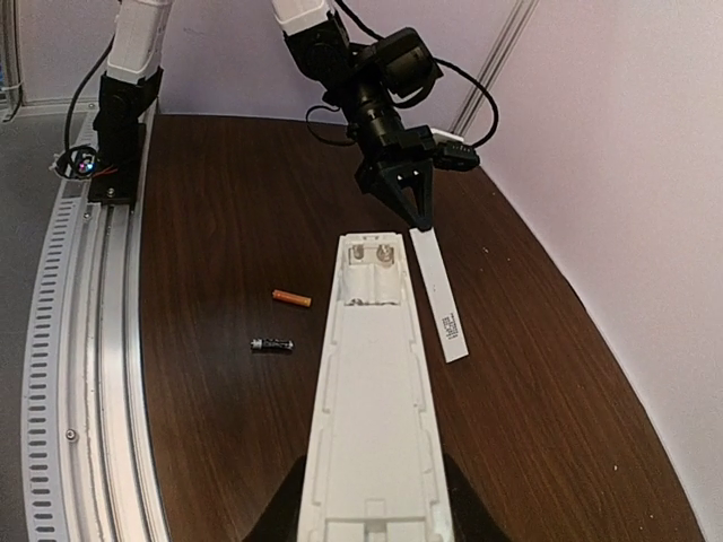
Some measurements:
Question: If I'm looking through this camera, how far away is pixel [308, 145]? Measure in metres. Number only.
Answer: 0.659

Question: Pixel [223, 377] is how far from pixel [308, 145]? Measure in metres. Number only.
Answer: 0.456

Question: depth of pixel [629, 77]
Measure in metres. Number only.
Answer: 0.531

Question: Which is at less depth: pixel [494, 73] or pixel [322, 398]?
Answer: pixel [322, 398]

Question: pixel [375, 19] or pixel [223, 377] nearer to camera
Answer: pixel [223, 377]

